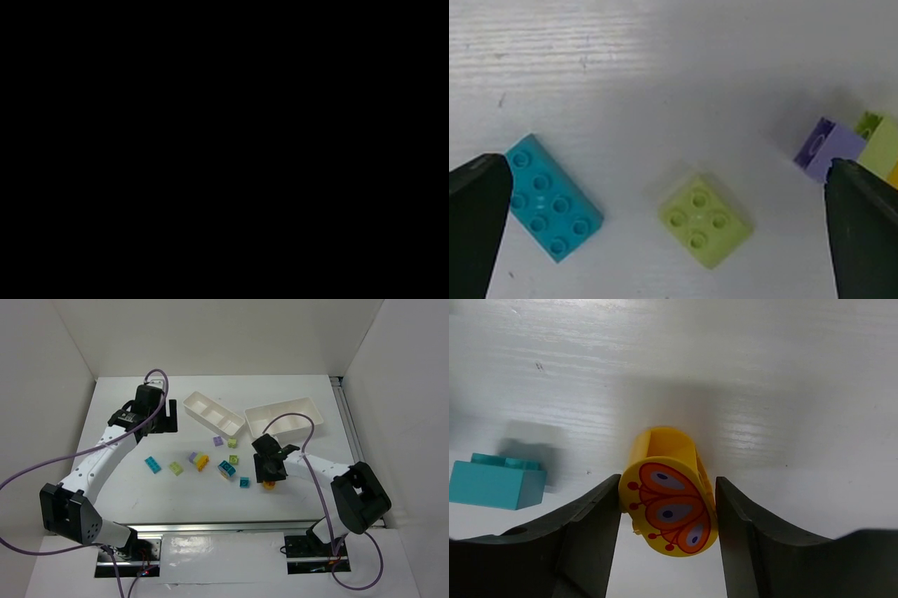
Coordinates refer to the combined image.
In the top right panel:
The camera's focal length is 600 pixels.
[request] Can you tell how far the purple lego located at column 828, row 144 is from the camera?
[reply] I'd say 30.9 cm.
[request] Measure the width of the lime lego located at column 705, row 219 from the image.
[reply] Best guess: 4.6 cm.
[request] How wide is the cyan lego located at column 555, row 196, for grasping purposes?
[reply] My estimate is 3.6 cm.
